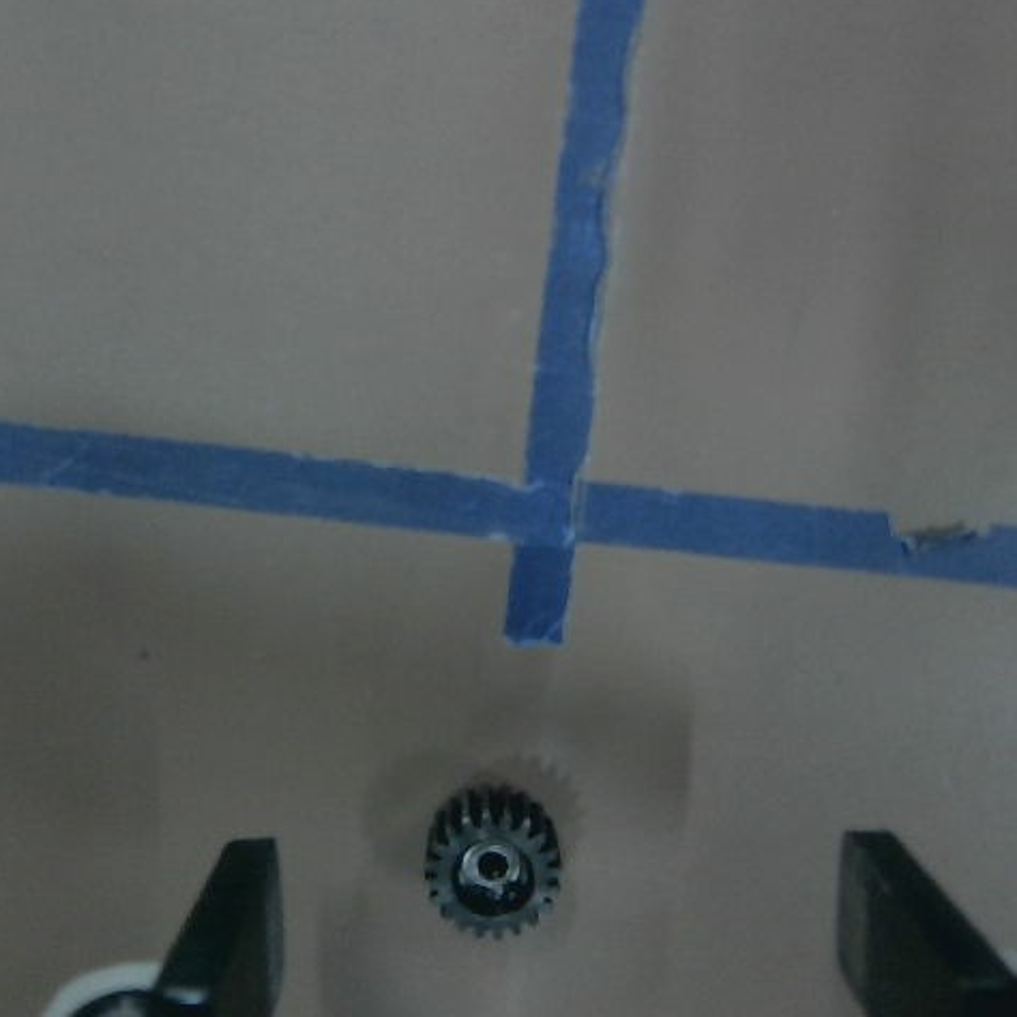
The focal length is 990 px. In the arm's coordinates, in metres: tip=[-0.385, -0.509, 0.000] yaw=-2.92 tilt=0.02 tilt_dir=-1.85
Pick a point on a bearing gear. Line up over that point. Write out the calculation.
Bearing gear: at (494, 861)
Spot straight below the gripper: (554, 858)
Offset right in the image ≈ -0.009 m
Offset up in the image ≈ 0.000 m
Image right, in the arm's axes = (cos(yaw), sin(yaw)) = (cos(-2.92), sin(-2.92)) = (-0.976, -0.220)
Image up, in the arm's axes = (-sin(yaw), cos(yaw)) = (0.220, -0.976)
Move = offset right * image right + offset up * image up = -0.009 * (-0.976, -0.220) + 0.000 * (0.220, -0.976) = (0.009, 0.002) m
New position = tip + move = (-0.385, -0.509) + (0.009, 0.002) = (-0.376, -0.507) m
Distance to move = sqrt(0.009^2 + 0.002^2) = 0.009 m
Lined up before the move (within 0.02 m)? 0.009 < 0.02, so yes
